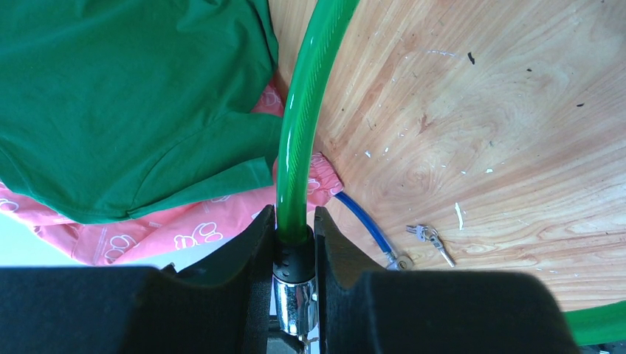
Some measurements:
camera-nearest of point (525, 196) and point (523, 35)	Point (523, 35)
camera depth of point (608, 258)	0.211 m
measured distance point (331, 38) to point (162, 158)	0.373 m
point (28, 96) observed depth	0.372 m
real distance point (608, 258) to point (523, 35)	0.159 m
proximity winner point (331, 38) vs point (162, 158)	Point (331, 38)
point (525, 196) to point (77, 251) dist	0.530 m
